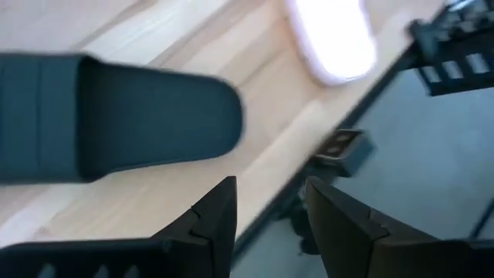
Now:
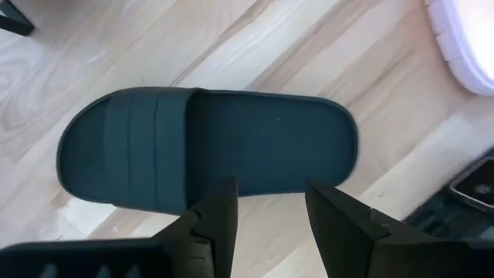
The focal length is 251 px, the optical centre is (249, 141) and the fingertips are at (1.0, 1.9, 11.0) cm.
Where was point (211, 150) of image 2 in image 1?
[105, 122]
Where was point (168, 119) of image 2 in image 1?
[56, 80]
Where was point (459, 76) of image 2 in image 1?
[313, 71]
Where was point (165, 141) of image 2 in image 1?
[52, 104]
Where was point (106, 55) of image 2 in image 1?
out of view
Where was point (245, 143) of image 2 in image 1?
[142, 114]
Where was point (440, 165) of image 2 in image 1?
[307, 139]
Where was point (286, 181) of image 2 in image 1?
[181, 151]
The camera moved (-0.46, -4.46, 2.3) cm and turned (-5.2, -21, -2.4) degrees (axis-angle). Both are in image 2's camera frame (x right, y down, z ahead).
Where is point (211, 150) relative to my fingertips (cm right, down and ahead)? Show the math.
In image 1: (105, 122)
Lens distortion: small
Corrected for the turn = (105, 122) rotated by (5.2, 21, 2.4) degrees = (210, 99)
Disparity in y = 99 - 150 = -51 px
Pixels from centre = 99 - 141 = -42 px
Depth = (focal length × move down - pixels from centre × move ahead) / disparity = (251 × (-4.46) - (-42) × 2.3) / (-51) = (-1119.46 - (-96.6)) / (-51) = -1022.86 / (-51) = 20.1 cm
Right of the camera = (x - centre x) × depth / focal length = (211 - 249) × 20.1 / 251 = -3.0 cm
Down from the camera = (y - centre y) × depth / focal length = (150 - 141) × 20.1 / 251 = 0.7 cm
From the fingertips = (right, down, depth) - fingertips = (-3.0, 0.7, 20.1) - (1.0, 1.9, 11.0) = (-4.0, -1.2, 9.1) cm
Between the fingers? no
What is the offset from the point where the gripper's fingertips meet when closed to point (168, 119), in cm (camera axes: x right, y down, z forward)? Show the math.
In image 1: (56, 80)
Lens distortion: small
Corrected for the turn = (56, 80) rotated by (5.2, 21, 2.4) degrees = (174, 63)
Disparity in y = 63 - 119 = -56 px
Pixels from centre = 63 - 141 = -78 px
Depth = (focal length × move down - pixels from centre × move ahead) / disparity = (251 × (-4.46) - (-78) × 2.3) / (-56) = (-1119.46 - (-179.4)) / (-56) = -940.06 / (-56) = 16.8 cm
Right of the camera = (x - centre x) × depth / focal length = (168 - 249) × 16.8 / 251 = -5.4 cm
Down from the camera = (y - centre y) × depth / focal length = (119 - 141) × 16.8 / 251 = -1.5 cm
From the fingertips = (right, down, depth) - fingertips = (-5.4, -1.5, 16.8) - (1.0, 1.9, 11.0) = (-6.4, -3.4, 5.8) cm
Between the fingers? no
